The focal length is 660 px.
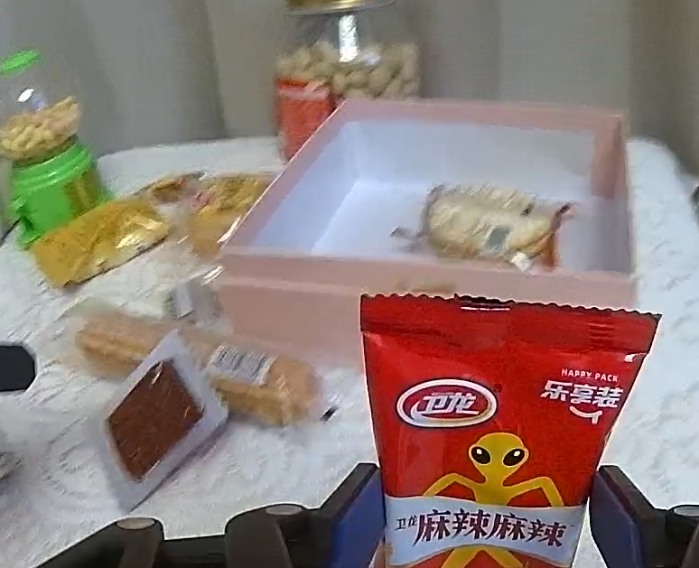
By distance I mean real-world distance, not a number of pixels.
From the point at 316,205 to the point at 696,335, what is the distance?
249 millimetres

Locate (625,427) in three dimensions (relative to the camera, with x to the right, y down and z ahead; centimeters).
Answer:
(12.4, 6.6, 28.4)

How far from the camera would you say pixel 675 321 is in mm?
341

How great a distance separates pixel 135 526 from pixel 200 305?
0.305 meters

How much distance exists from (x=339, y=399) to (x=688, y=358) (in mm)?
180

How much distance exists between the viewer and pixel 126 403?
307 millimetres

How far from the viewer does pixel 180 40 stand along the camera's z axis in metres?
0.602

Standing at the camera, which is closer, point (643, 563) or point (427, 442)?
point (643, 563)

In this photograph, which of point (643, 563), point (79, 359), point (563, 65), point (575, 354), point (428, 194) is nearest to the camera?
point (643, 563)

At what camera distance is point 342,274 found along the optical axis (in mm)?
310

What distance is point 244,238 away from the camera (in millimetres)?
346

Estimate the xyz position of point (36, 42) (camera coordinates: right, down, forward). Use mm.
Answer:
(-320, -235, 587)

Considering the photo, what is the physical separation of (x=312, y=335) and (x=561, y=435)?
0.736 ft

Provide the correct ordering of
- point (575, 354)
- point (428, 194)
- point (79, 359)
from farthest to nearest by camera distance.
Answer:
point (428, 194) > point (79, 359) > point (575, 354)

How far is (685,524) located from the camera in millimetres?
86

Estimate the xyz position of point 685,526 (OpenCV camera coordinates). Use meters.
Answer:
(0.048, 0.036, 0.086)

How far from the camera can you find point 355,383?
0.334 m

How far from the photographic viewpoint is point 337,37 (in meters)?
0.498

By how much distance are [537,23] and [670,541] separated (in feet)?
1.662

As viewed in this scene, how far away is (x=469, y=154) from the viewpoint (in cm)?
46.5

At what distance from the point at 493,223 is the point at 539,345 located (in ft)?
0.983

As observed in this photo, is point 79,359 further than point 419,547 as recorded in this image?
Yes

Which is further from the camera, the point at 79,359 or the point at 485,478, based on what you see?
the point at 79,359
